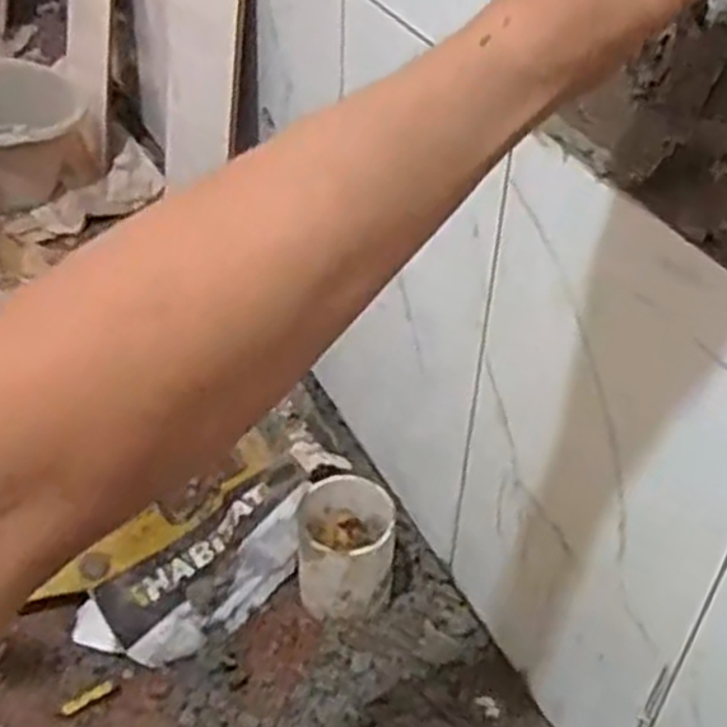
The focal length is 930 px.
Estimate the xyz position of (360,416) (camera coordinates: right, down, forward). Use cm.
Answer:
(-0.2, 6.0, 106.0)

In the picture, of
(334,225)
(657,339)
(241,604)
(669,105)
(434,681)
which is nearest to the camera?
(334,225)

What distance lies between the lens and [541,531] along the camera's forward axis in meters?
0.701

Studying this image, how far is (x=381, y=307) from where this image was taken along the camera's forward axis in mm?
1048

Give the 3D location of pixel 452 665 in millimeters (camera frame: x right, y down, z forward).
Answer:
(83, 277, 867)

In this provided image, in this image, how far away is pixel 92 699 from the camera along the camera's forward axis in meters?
0.882

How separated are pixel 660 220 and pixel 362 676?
1.727 ft

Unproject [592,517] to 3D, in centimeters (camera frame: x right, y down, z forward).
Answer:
(15.8, 10.5, 63.7)

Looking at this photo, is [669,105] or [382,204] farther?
[669,105]

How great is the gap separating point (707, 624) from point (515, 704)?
1.067ft

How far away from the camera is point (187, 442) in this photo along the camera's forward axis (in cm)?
31.1

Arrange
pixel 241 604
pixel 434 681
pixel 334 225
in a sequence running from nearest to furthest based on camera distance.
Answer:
pixel 334 225
pixel 434 681
pixel 241 604

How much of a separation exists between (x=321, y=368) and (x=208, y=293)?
834 mm

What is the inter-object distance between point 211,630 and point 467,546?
10.92 inches

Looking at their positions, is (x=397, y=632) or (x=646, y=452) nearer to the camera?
(x=646, y=452)

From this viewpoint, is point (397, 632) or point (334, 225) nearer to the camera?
point (334, 225)

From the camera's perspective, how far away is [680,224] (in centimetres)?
48.0

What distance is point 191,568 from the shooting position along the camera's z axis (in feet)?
3.102

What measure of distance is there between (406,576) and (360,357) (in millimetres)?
265

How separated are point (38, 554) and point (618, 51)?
0.827ft

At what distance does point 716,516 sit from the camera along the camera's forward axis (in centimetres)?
52.6

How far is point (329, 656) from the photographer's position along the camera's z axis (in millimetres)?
849

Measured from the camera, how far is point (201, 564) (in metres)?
0.943
